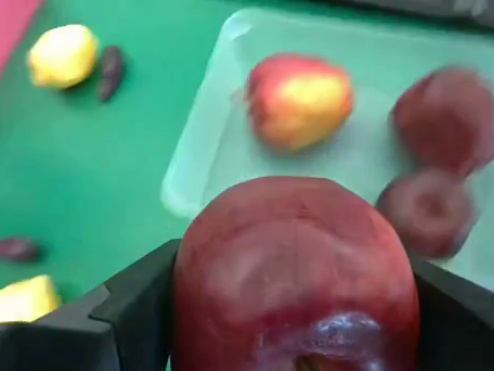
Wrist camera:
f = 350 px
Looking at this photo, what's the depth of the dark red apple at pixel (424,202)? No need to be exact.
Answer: From the viewpoint of this photo, the dark red apple at pixel (424,202) is 23 centimeters away.
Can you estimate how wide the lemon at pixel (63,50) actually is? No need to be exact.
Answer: Side to side, the width of the lemon at pixel (63,50) is about 7 centimeters.
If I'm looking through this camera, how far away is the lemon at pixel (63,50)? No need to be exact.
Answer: The lemon at pixel (63,50) has a depth from the camera of 34 centimeters.
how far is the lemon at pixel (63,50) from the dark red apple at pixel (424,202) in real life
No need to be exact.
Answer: In the real scene, the dark red apple at pixel (424,202) and the lemon at pixel (63,50) are separated by 35 centimeters, point to point.
